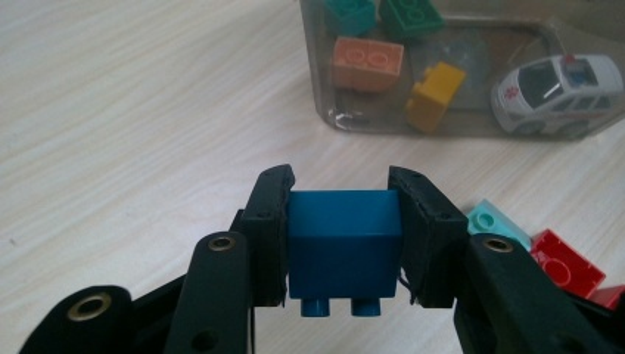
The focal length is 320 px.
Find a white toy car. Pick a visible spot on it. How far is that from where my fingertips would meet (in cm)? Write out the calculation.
Where the fingertips would meet: at (339, 198), depth ≈ 11.4 cm
White toy car: at (554, 98), depth ≈ 19.2 cm
Ahead = object depth - fingertip depth = 19.2 - 11.4 = 7.8 cm
Right of the fingertips ≈ 13.8 cm
Down from the fingertips ≈ -5.6 cm
Distance = √(ahead² + right² + down²) = √(7.8² + 13.8² + (-5.6)²) = 16.8 cm
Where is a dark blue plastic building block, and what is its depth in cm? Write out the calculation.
Position in the image: (345, 221)
Edges: (343, 192), (346, 297)
Size in pixels = √((346 - 343)² + (297 - 192)²) = 105 px
True size ≈ 3.2 cm
Depth = focal length · true size / size in pixels = 320 · 3.2 / 105 = 9.8 cm
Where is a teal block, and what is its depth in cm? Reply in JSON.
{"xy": [488, 221], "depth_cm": 16.5}
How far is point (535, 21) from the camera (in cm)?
27.2
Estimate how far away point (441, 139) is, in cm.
22.2
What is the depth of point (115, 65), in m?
0.265
